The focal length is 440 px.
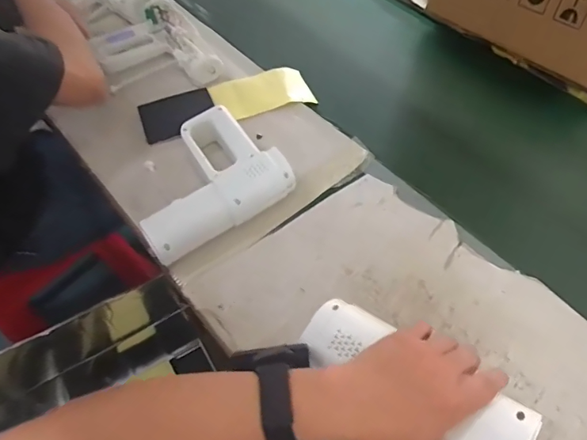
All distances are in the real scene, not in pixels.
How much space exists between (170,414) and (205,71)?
0.614 m

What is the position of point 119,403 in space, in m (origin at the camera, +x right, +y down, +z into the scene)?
(-0.134, 0.142, 0.350)

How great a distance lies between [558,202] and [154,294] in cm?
82.7

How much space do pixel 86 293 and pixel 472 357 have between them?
52.98 inches

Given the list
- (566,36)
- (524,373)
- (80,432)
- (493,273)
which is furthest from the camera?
(566,36)

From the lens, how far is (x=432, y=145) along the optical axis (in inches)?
30.50

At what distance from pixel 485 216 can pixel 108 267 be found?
1.148m

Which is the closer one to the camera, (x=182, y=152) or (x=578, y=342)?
(x=578, y=342)

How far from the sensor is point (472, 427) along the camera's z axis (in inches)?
13.37

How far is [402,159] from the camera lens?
2.545ft

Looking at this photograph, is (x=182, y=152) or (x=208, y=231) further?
(x=182, y=152)

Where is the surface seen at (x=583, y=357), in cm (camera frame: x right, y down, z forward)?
(33.4, 15.8, 48.6)

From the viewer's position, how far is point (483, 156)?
0.763m

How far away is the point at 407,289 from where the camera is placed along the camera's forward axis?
560 millimetres

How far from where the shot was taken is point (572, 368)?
485mm

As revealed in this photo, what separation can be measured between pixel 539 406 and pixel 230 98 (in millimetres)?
643

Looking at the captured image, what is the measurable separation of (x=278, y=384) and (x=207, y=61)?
0.611 m

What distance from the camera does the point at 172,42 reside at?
0.873 metres

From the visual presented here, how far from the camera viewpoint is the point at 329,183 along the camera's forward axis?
26.30 inches

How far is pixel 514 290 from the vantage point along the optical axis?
1.732 ft

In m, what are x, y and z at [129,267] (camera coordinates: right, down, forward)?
(-0.522, 0.153, 1.449)

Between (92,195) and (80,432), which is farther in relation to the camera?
(92,195)

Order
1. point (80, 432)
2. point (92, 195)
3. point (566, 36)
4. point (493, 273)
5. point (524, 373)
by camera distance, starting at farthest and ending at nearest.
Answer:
point (92, 195) > point (566, 36) > point (493, 273) > point (524, 373) > point (80, 432)
